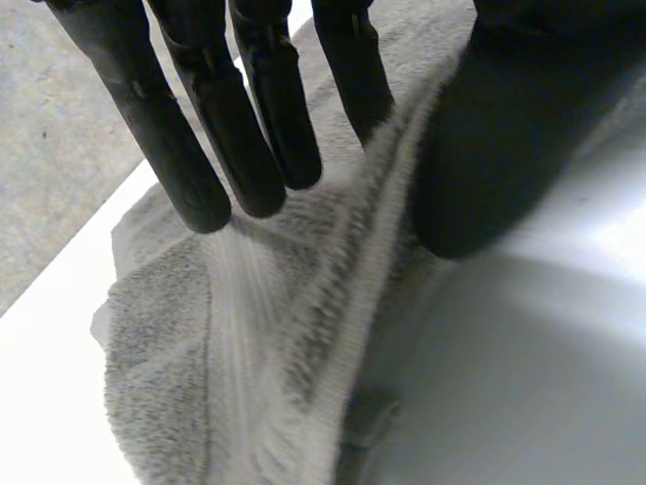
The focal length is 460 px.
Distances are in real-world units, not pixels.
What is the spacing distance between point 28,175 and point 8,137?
47 mm

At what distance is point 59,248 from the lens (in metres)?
0.571

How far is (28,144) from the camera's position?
1.753 feet

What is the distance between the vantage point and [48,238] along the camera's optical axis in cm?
56.4

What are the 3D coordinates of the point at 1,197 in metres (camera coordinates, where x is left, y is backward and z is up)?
(0.367, -0.531, 0.052)

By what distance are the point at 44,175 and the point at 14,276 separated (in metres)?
0.124

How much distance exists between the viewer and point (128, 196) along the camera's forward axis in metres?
0.547

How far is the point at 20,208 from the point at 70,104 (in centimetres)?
13.6

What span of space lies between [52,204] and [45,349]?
0.693ft

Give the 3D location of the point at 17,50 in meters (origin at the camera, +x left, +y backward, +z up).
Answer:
(0.339, -0.511, 0.214)

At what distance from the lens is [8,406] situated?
393 mm

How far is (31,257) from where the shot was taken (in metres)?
0.558

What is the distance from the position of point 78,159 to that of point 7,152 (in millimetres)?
71

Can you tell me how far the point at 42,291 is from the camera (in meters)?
0.518

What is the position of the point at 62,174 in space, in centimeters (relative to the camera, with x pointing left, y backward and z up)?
(31.3, -55.9, 8.2)

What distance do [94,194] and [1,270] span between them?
13.4 centimetres

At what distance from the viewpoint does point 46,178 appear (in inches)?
21.65

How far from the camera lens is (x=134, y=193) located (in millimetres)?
541
